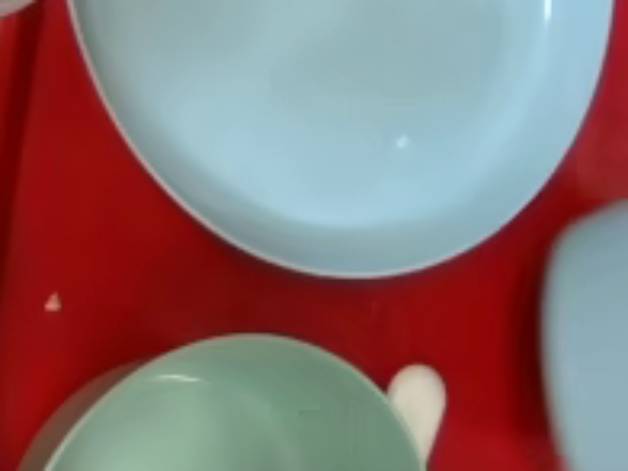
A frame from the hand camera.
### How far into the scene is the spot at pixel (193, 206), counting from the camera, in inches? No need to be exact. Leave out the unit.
11

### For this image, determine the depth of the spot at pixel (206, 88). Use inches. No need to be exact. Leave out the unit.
12

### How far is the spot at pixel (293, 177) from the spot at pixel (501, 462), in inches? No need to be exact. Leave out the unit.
5

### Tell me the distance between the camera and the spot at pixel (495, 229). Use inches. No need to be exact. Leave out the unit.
13

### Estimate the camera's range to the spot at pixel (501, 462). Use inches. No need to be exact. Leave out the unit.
14

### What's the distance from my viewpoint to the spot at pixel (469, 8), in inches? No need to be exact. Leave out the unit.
14

